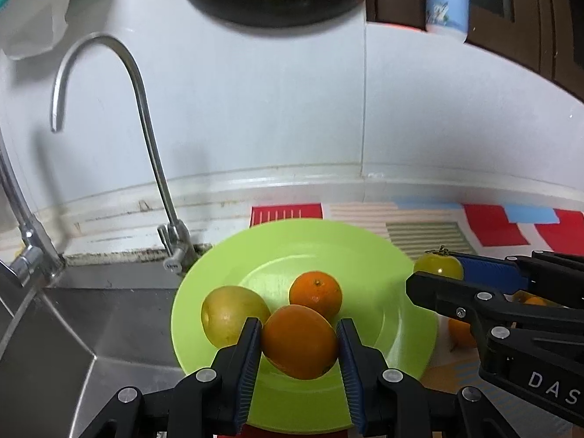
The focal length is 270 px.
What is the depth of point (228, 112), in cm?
27.6
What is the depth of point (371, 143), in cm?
30.6
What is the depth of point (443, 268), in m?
0.129
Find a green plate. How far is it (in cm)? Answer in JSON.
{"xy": [261, 258], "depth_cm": 26.1}
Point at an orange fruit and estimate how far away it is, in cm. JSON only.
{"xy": [298, 339], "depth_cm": 10.2}
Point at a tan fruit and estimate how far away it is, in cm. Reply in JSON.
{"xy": [227, 306], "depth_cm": 16.9}
